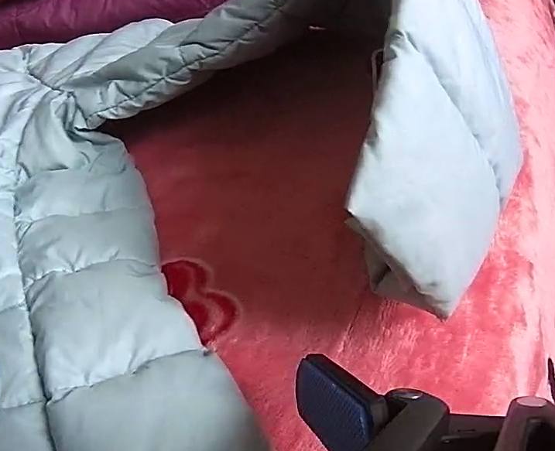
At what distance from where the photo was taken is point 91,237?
0.20m

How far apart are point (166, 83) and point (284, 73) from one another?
0.246ft

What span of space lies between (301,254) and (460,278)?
0.07 meters

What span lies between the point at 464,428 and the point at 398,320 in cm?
9.3

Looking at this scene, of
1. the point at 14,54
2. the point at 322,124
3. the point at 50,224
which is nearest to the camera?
the point at 50,224

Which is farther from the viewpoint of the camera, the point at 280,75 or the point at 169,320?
the point at 280,75

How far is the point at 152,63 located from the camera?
0.823 feet

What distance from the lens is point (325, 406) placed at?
0.12 m

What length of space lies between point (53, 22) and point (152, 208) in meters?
0.24

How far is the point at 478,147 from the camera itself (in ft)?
0.54

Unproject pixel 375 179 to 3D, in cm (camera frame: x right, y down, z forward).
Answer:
(2.2, -1.0, 12.9)

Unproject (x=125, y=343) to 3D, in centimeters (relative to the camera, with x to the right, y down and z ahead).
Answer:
(-4.4, 3.4, 16.1)

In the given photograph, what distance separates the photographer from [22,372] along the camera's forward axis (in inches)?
6.12

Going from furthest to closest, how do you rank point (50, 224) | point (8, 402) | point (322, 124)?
point (322, 124)
point (50, 224)
point (8, 402)

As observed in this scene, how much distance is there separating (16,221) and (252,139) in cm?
11.5

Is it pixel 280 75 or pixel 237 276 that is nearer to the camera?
pixel 237 276

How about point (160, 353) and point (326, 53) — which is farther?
point (326, 53)

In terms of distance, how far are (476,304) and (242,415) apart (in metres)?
0.09

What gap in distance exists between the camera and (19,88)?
29.0 cm

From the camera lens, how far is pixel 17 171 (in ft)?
0.80

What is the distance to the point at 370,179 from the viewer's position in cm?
12.9

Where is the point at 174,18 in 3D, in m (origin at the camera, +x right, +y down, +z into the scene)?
(-0.070, -0.150, 0.394)

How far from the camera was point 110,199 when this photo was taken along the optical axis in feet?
0.77
